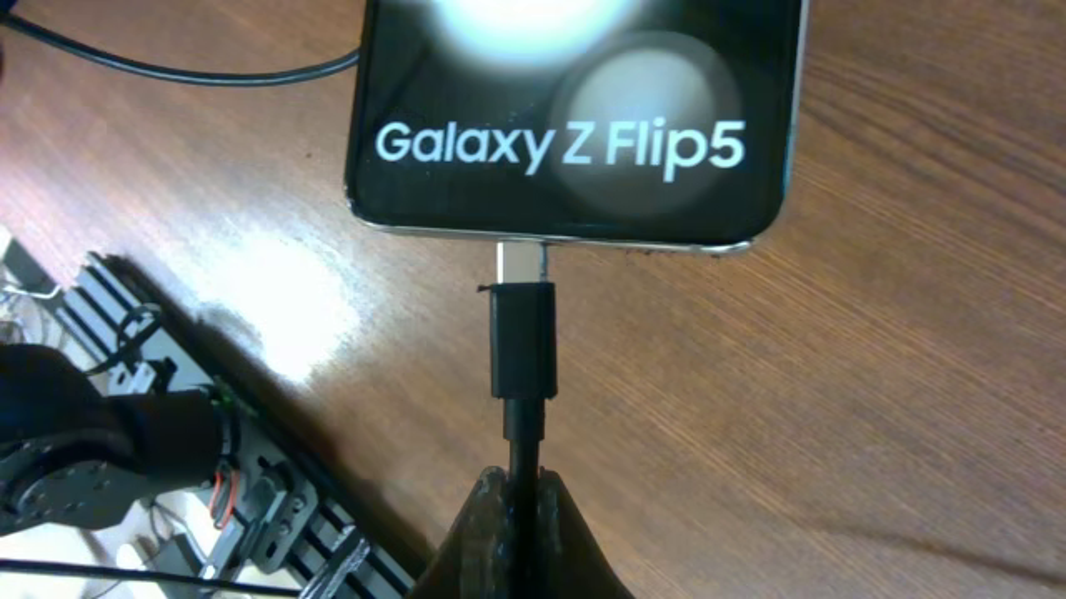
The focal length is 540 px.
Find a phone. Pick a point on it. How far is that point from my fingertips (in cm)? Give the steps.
Where the fingertips would meet: pixel (527, 496), depth ~ 9.5 cm
Phone: pixel (568, 118), depth ~ 8.5 cm
Ahead = object depth - fingertip depth = 8.5 - 9.5 = -1.0 cm
Right of the fingertips ~ 0.7 cm
Down from the fingertips ~ -6.3 cm
Distance = sqrt(ahead**2 + right**2 + down**2) = sqrt((-1.0)**2 + 0.7**2 + (-6.3)**2) = 6.4 cm
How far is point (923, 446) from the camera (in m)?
0.249
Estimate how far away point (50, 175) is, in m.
0.498
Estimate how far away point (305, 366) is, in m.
0.376
